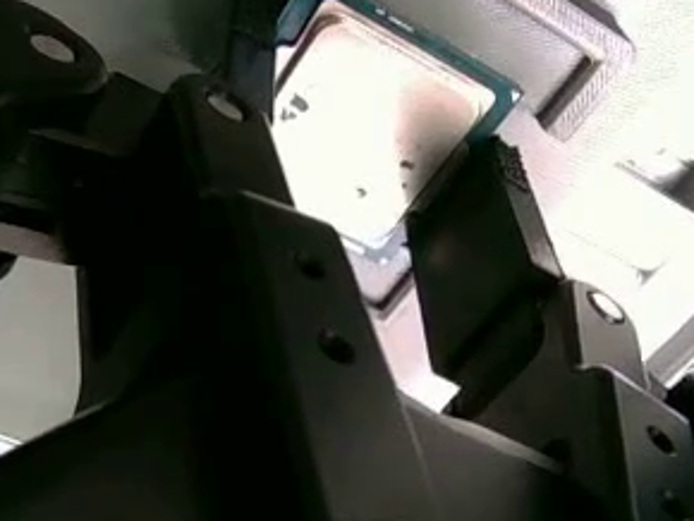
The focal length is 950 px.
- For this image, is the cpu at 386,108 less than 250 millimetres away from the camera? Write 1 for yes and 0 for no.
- 1
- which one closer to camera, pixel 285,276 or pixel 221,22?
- Pixel 285,276.
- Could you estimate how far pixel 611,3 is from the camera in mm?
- 151 millimetres.
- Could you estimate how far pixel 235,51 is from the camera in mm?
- 135 millimetres.
